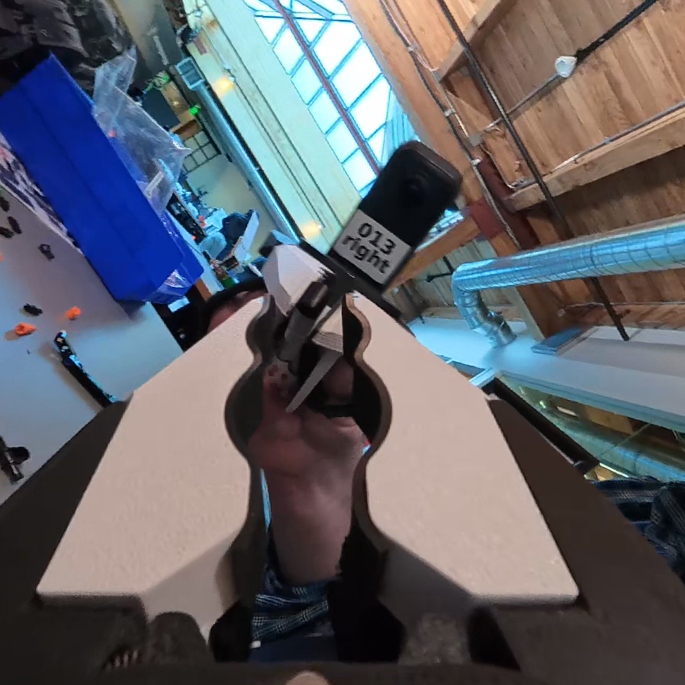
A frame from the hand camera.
<question>What's the z-distance of the spot at (625, 379) from the camera, in inches?</question>
<answer>133.3</answer>
<question>Answer this for the image: the spot at (575, 142) closer to the camera than the spot at (157, 455)? (Y/N)</question>
<answer>N</answer>
<question>Work out how far the spot at (385, 194) is from the camera's viewpoint. Give it in inches.</question>
<answer>11.7</answer>
<question>Looking at this photo, would you say the spot at (286, 673) is nearer to the camera than the spot at (446, 515)? (Y/N)</question>
<answer>Y</answer>
<question>Estimate how far from the lens the spot at (508, 447) is. Give it in inches.</question>
<answer>3.4</answer>
<question>From the spot at (157, 455), how far is the spot at (385, 194), in inches?</question>
<answer>9.6</answer>
<question>Estimate how far the spot at (446, 515) lies from the spot at (286, 673) in the physical scene. Give it in inches.</question>
<answer>1.2</answer>
